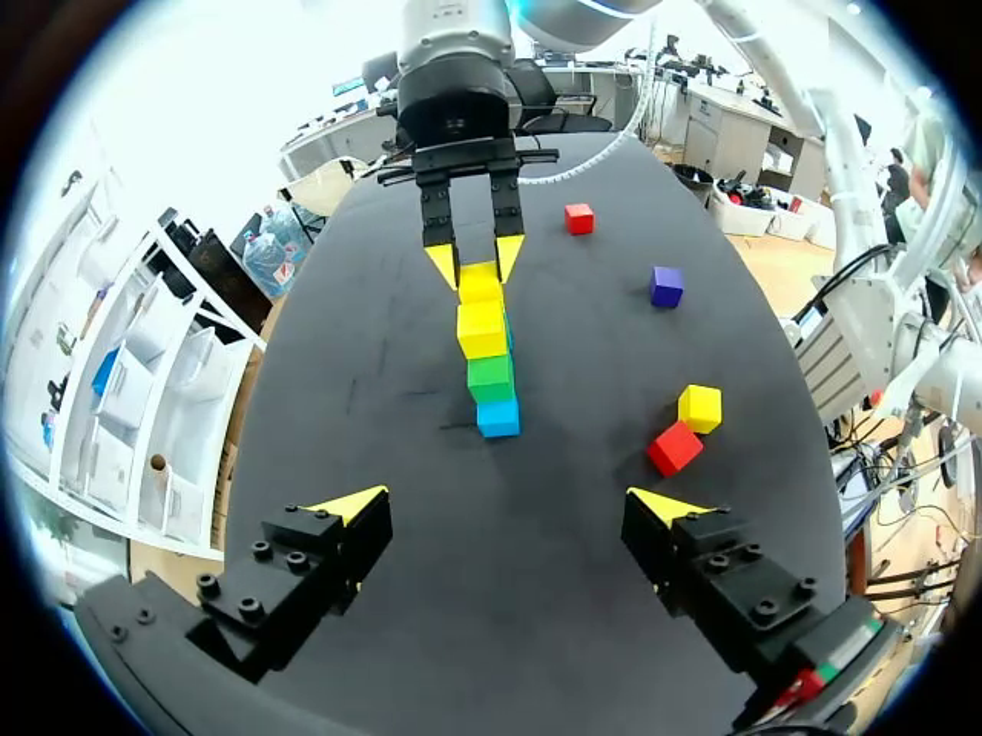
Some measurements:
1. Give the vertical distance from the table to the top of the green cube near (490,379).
~6.2 centimeters
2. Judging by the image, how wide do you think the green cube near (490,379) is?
~3.3 centimeters
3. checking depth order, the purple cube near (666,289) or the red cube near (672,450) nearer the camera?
the red cube
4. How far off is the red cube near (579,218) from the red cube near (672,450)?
~29.8 centimeters
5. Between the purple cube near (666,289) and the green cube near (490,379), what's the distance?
~20.7 centimeters
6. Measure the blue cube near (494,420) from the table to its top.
~3.4 centimeters
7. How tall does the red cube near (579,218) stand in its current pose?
~3.1 centimeters
